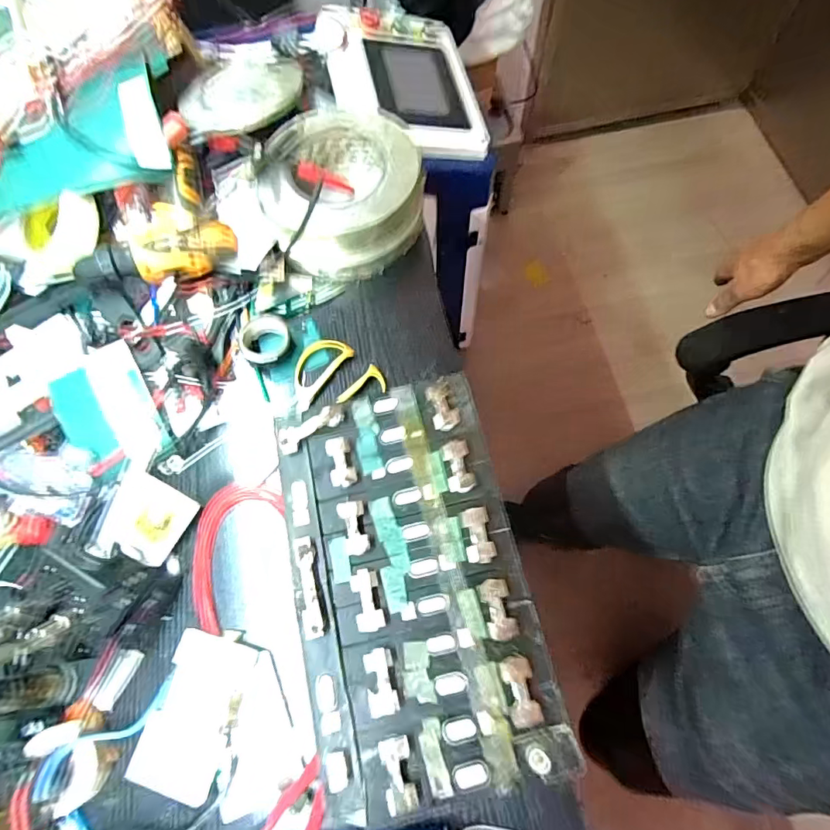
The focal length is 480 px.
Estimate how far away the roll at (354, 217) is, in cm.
59.2
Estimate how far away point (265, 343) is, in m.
0.536
